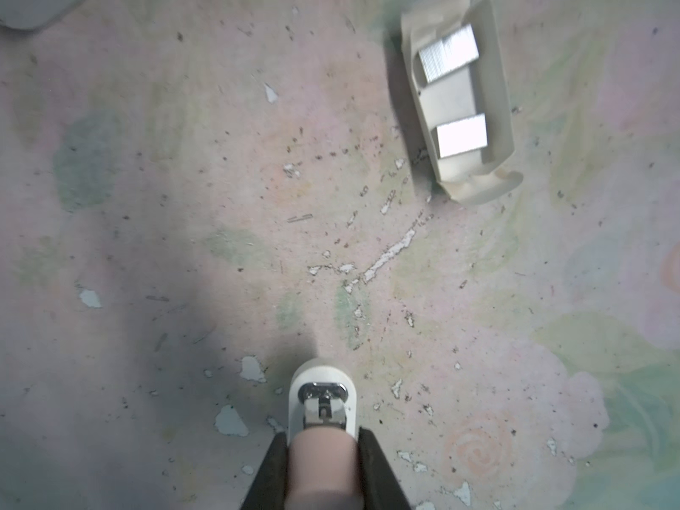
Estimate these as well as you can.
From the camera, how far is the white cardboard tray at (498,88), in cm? 13.1cm
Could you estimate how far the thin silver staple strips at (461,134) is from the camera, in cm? 13.0cm
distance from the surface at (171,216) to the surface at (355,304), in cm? 10.1cm
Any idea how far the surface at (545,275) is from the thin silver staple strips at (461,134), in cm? 7.7cm
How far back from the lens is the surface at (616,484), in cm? 16.4cm
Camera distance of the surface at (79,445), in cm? 15.9cm
